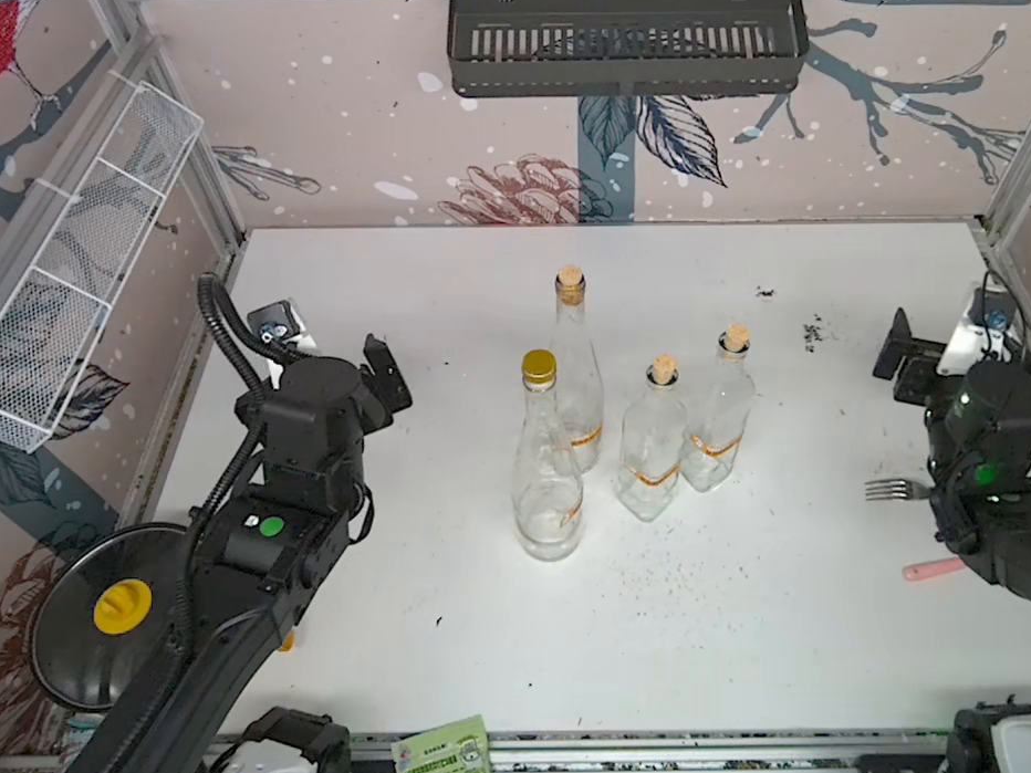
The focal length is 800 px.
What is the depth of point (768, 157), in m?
1.195
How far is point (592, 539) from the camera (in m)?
0.922
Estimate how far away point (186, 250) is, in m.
1.168
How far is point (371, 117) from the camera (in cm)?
112.2
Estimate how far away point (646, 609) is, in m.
0.864
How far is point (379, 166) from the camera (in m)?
1.204
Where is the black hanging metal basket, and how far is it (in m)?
(508, 37), 0.952 m
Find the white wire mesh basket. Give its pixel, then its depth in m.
(11, 395), 0.728 m
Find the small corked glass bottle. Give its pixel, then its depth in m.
(648, 476), 0.850 m
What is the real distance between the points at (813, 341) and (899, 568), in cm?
31.9
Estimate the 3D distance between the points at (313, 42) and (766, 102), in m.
0.614
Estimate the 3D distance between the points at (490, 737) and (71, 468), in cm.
54.6
